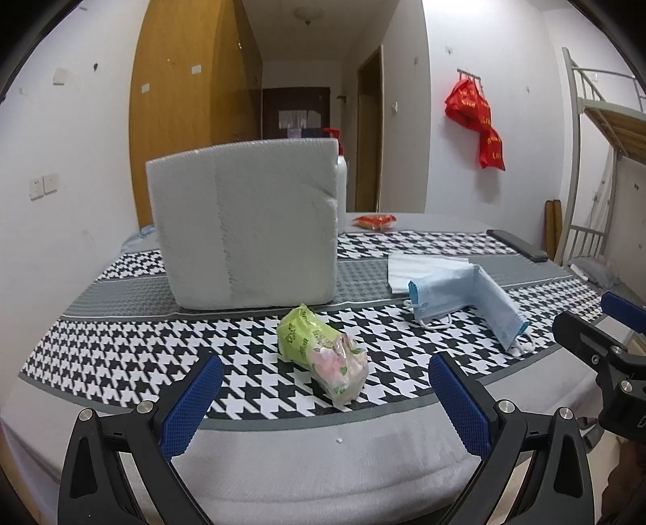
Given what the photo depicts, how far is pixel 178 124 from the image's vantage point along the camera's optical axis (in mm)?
1038

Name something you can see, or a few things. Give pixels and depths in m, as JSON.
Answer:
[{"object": "white foam box", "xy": [246, 225], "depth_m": 0.204}]

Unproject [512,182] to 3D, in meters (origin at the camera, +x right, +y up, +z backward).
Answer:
(1.373, 0.723, -1.336)

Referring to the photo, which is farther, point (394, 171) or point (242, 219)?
point (394, 171)

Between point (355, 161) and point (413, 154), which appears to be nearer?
point (413, 154)

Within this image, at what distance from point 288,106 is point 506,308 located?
3.976 metres

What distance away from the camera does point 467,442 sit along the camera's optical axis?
0.064 metres

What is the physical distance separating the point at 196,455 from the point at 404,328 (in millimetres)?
198

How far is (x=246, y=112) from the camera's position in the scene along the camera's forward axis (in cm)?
200.4

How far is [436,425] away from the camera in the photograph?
13.0 centimetres

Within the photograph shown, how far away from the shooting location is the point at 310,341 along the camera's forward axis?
0.521ft

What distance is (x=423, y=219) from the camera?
57.8cm

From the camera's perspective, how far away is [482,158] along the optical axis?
120.1 centimetres

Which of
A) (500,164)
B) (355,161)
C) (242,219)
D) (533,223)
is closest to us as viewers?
(242,219)

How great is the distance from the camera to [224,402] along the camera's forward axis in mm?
148

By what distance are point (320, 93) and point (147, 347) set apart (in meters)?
4.053

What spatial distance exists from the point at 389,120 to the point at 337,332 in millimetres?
2056

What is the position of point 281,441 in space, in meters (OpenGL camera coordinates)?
(-0.026, -0.096, -0.125)
